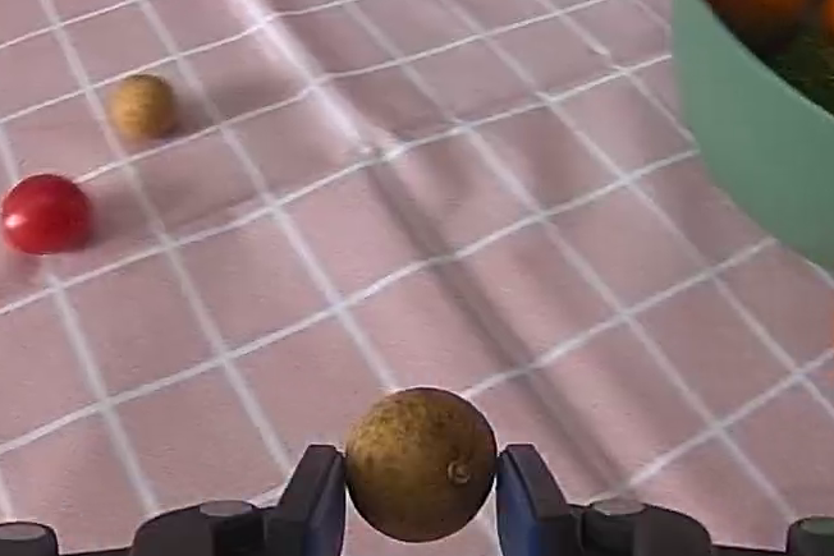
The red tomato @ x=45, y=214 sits 292mm from the camera.
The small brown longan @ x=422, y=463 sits 144mm from the camera.
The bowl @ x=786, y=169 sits 276mm from the camera.
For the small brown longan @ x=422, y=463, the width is 24mm.
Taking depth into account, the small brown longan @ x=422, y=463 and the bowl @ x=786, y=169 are 180mm apart.
